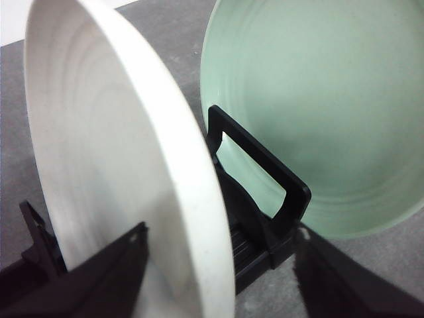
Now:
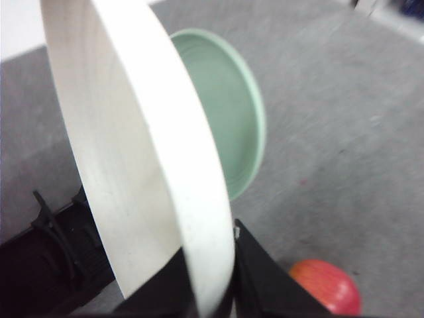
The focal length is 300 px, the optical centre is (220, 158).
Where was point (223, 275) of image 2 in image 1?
moved
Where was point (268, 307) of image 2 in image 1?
on the gripper
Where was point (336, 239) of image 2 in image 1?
out of view
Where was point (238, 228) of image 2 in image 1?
on the gripper
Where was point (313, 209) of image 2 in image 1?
out of view
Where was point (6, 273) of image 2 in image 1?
out of view
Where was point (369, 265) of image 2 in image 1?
out of view
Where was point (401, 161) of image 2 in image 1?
out of view
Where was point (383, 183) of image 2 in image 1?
out of view
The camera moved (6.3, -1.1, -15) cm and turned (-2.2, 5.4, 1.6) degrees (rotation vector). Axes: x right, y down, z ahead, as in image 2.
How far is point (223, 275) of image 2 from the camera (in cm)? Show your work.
Same point in image 1: it moved, so can't triangulate
Depth by eye ≈ 8.6 cm
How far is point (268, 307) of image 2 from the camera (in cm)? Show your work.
Same point in image 1: it moves with the camera, so can't triangulate
Depth by eye ≈ 7.0 cm
